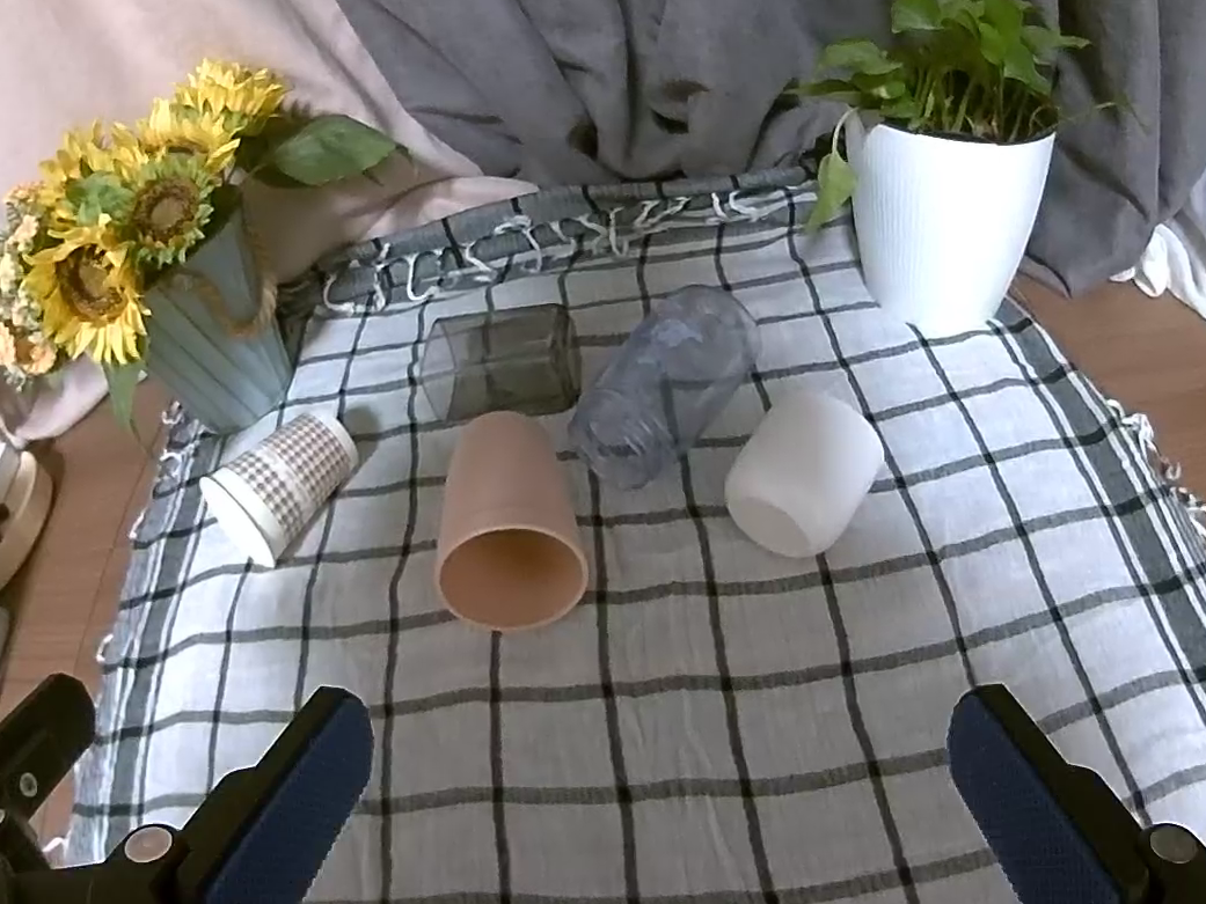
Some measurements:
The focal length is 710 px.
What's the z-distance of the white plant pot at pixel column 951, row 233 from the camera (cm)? About 40.1 cm.
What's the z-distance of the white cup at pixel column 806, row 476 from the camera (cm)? About 33.7 cm.
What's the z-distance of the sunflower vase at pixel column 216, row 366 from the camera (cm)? About 45.9 cm.
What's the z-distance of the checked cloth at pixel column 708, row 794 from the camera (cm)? About 30.1 cm.
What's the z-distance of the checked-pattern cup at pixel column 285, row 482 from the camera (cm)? About 39.8 cm.
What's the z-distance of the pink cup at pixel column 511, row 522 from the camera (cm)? About 31.8 cm.
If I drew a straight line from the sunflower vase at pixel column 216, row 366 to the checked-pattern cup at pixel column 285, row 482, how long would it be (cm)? About 14.9 cm.
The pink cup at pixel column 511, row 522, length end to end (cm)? About 11.9 cm.
